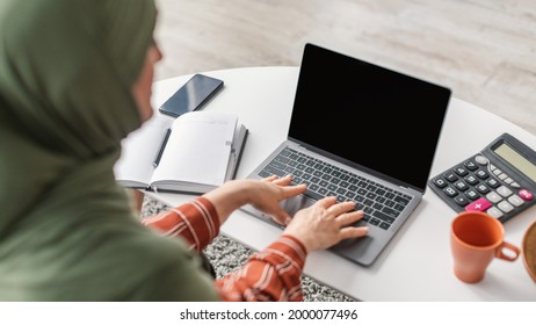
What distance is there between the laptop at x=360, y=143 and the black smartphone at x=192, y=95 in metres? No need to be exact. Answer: Roughly 0.4 metres
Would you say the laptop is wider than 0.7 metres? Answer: No
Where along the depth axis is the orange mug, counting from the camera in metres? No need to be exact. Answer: Roughly 1.4 metres
